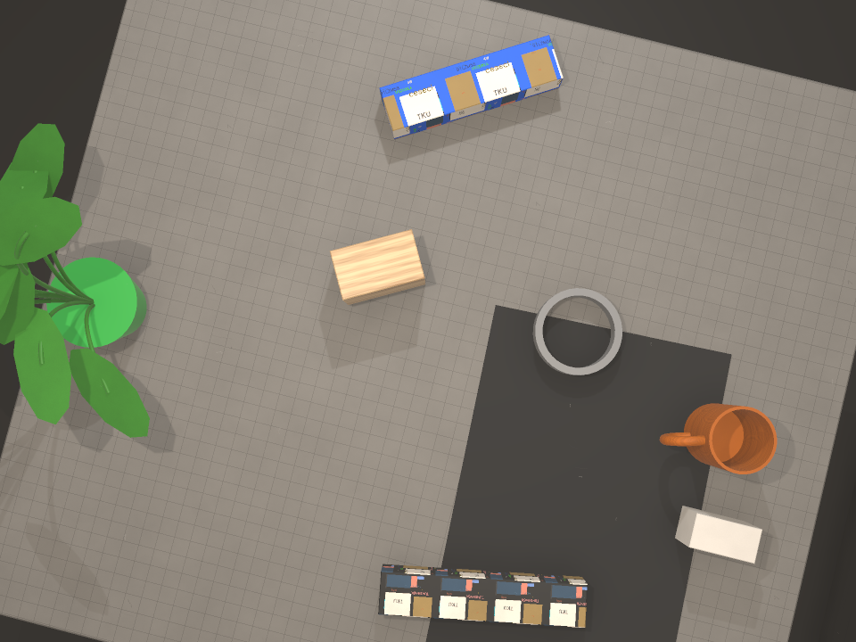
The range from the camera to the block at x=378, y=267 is 1002 mm.
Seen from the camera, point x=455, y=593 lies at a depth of 1015 mm.
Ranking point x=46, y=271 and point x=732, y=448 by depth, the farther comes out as point x=46, y=271.
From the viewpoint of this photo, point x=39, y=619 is 1055 mm away.
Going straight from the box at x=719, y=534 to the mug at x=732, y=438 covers 112 mm.
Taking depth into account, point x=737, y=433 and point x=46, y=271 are 1233 mm apart.
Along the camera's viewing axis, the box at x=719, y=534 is 997 mm out.
